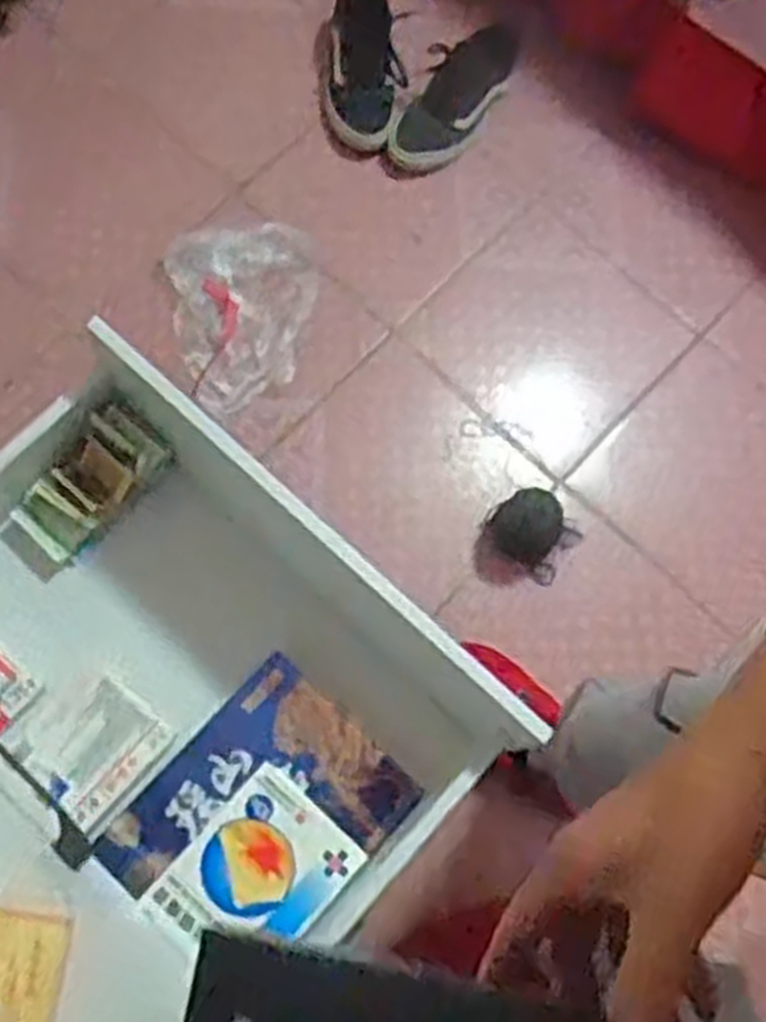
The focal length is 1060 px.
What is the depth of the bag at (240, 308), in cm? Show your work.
Endpoints: (224, 226), (224, 419)
Physical size ≈ 25.6 cm
Size in pixels = 419 − 226 = 193 px
Distance = focal length × physical size / size in pixels = 1060 × 25.6 / 193 = 140.6 cm
